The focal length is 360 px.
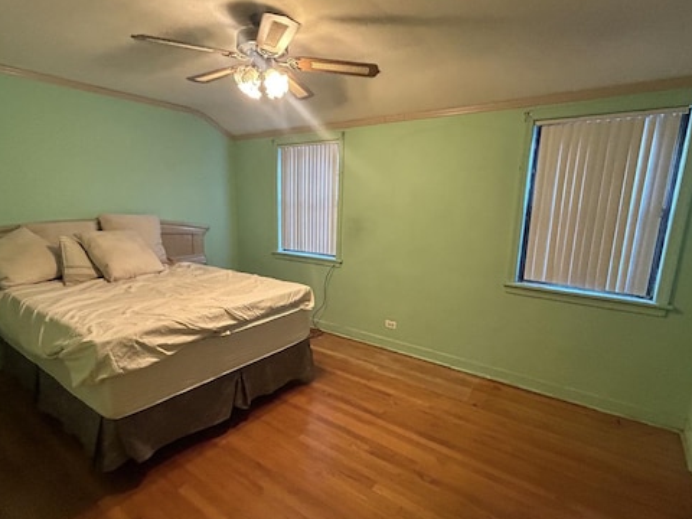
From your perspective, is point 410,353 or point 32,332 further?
point 410,353

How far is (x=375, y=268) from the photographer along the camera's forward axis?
11.7 ft

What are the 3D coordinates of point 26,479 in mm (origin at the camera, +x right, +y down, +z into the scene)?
(-1622, 1118, 1728)

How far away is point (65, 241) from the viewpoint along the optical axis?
2.72 meters

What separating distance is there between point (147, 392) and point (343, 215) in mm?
2402

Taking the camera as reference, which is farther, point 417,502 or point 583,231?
point 583,231

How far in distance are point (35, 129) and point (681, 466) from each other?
4964mm

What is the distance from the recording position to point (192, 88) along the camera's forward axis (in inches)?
127

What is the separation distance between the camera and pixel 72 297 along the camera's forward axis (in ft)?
7.43

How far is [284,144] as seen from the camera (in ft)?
13.3

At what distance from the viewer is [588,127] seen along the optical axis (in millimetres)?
2535

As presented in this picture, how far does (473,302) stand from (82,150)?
3.62m

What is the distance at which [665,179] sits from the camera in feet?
7.65

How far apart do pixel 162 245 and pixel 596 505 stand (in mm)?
3780

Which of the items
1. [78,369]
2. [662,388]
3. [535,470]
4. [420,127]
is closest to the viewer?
[78,369]

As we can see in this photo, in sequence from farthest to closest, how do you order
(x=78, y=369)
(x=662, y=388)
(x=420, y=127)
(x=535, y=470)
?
(x=420, y=127), (x=662, y=388), (x=535, y=470), (x=78, y=369)

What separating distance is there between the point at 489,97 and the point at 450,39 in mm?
770

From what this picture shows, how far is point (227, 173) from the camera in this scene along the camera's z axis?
4.43 m

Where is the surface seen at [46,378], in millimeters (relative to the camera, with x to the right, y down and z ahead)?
(-1822, 727, 2105)

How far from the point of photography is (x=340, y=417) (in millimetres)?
2387

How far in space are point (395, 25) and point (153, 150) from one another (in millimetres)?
2743

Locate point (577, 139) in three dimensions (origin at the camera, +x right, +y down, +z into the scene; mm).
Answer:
(1569, -811, 2578)

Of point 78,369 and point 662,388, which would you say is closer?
point 78,369
